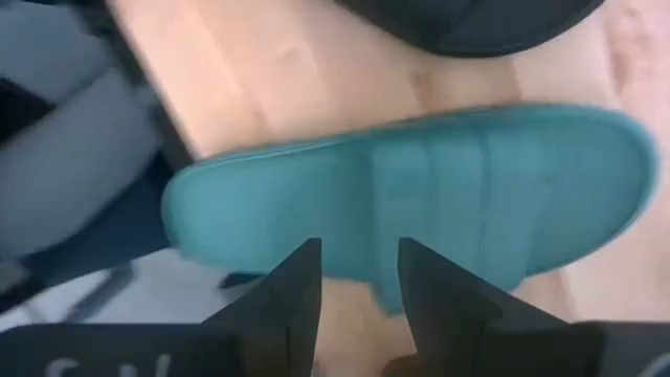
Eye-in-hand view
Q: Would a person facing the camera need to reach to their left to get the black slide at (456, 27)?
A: yes
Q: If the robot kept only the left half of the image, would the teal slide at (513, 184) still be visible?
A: no
